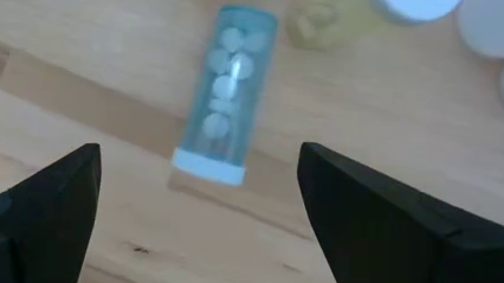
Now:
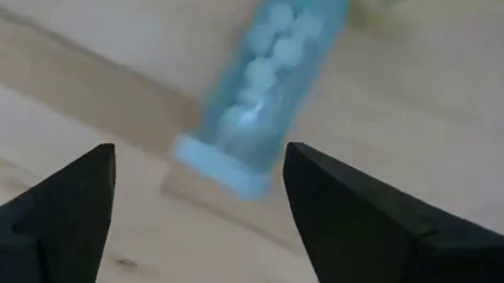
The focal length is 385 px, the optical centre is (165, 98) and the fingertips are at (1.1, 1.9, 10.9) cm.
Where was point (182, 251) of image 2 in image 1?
[192, 239]
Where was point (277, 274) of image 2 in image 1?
[274, 254]
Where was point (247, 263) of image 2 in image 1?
[248, 246]
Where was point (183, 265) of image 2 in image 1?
[194, 252]
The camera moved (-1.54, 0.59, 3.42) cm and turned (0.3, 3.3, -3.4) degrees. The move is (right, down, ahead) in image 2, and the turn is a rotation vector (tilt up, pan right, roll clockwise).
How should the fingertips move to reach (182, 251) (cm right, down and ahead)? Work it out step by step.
Match in image 1: (192, 239)
Lens distortion: small
Without the rotation = (192, 239) rotated by (-0.3, -3.3, 3.4) degrees = (161, 242)
Parallax in x = 161 - 182 = -21 px
Pixels from centre = 161 - 165 = -4 px
Depth = (focal length × move right - pixels from centre × move ahead) / parallax = (385 × (-1.54) - (-4) × 3.42) / (-21) = (-592.9 - (-13.68)) / (-21) = -579.22 / (-21) = 27.6 cm
Right of the camera = (x - centre x) × depth / focal length = (182 - 165) × 27.6 / 385 = 1.2 cm
Down from the camera = (y - centre y) × depth / focal length = (251 - 98) × 27.6 / 385 = 11.0 cm
From the fingertips = (right, down, depth) - fingertips = (1.2, 11.0, 27.6) - (1.1, 1.9, 10.9) = (0.1, 9.1, 16.7) cm
Between the fingers? no
